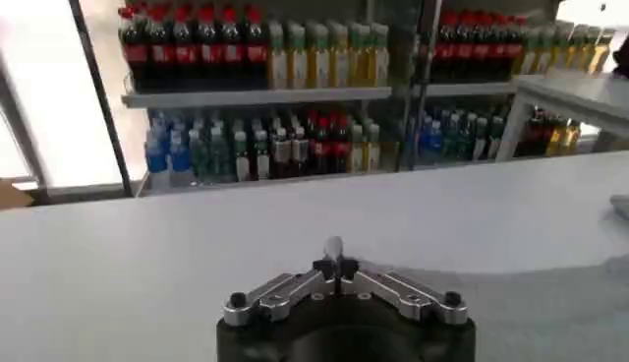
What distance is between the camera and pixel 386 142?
4.200 feet

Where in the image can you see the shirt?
(334,246)

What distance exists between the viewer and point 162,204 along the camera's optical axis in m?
0.363

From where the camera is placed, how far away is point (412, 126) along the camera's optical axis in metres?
1.165

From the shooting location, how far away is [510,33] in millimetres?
1218

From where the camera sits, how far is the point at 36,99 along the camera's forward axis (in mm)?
1514

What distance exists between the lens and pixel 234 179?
120.9cm

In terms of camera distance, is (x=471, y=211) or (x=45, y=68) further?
(x=45, y=68)

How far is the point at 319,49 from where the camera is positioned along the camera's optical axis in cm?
108.1

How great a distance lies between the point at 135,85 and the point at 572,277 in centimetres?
114.9

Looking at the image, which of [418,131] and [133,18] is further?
[418,131]

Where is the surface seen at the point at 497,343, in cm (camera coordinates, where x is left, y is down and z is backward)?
(-12.6, 11.0, -22.3)

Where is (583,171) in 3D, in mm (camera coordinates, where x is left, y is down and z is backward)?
(-382, -19, -458)

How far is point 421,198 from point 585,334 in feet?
0.634

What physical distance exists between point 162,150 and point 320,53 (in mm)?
631

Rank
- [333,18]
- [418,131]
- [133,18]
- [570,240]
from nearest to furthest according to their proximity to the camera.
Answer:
[570,240], [133,18], [418,131], [333,18]

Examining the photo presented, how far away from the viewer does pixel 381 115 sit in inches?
50.72

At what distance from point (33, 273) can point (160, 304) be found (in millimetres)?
120
